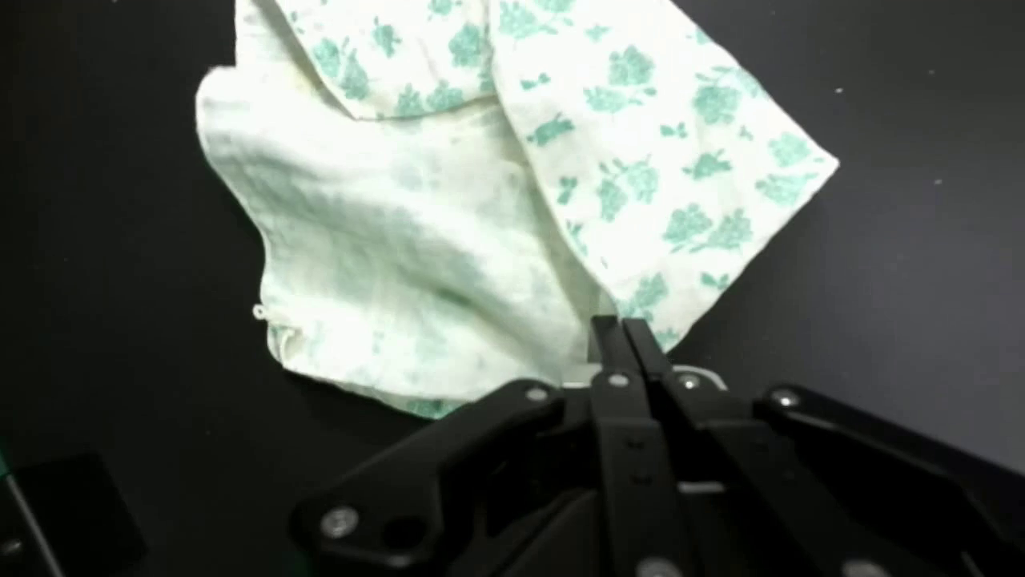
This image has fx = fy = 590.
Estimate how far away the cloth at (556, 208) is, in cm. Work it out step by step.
Real size ~ 18.8 cm
Endpoints: (245, 208), (798, 208)
Size in the image = 798 - 245 = 553 px
Distance from the camera = focal length * real size / size in the image = 590 * 18.8 / 553 = 20.1 cm
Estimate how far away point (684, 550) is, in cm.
7.2
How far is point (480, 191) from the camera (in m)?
0.201
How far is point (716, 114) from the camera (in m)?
0.185
